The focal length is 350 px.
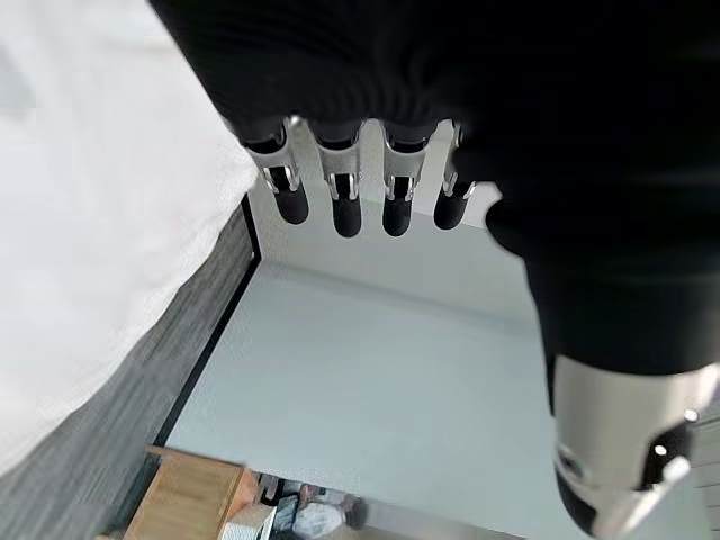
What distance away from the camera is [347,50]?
0.057 m

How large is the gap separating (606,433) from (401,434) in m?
1.444

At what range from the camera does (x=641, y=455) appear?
0.079 m

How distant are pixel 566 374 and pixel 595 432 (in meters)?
0.016

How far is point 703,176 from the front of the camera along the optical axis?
46 mm

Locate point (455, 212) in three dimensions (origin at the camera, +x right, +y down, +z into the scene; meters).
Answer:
(0.040, -0.036, 0.161)

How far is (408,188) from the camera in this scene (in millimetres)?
152

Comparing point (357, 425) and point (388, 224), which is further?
point (357, 425)

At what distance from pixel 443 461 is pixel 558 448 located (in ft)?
4.746

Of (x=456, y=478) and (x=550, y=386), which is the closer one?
(x=550, y=386)

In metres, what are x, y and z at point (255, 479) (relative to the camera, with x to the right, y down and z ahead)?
(-0.411, 0.701, 1.301)

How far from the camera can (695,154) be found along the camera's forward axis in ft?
0.149

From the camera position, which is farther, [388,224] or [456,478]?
[456,478]

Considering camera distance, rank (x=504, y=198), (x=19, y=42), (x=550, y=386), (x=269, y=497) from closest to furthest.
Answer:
(x=504, y=198)
(x=550, y=386)
(x=19, y=42)
(x=269, y=497)

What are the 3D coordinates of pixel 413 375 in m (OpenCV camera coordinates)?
(0.203, 0.377, 1.553)

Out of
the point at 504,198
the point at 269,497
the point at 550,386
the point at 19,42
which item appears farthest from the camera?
the point at 269,497

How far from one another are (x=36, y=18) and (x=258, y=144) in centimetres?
15.2

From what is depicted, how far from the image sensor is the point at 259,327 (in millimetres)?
1587

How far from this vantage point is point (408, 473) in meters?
1.341

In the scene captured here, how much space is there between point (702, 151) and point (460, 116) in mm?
33

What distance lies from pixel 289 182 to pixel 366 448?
4.559 feet

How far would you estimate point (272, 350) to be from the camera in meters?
1.539

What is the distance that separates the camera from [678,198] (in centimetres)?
4.9
